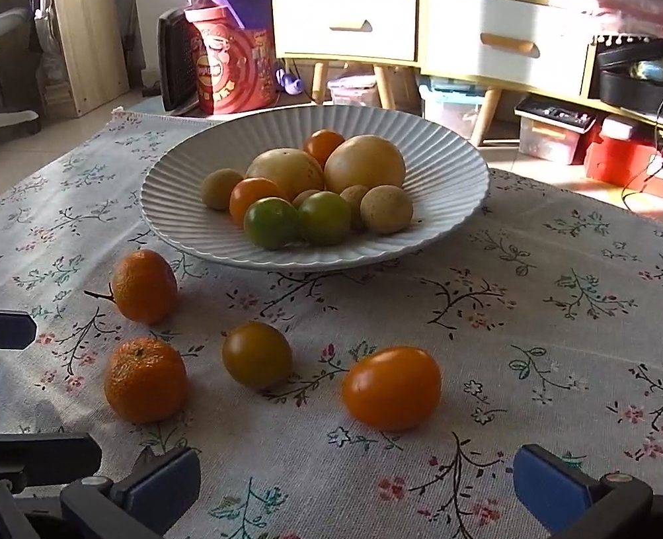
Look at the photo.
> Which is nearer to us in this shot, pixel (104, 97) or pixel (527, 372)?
Pixel (527, 372).
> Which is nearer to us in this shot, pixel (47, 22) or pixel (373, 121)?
Pixel (373, 121).
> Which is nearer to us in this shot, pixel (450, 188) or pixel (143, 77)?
Pixel (450, 188).
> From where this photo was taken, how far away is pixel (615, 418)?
182 mm.
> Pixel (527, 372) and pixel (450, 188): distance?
123 mm.
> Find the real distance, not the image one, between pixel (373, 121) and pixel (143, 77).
1728 mm.
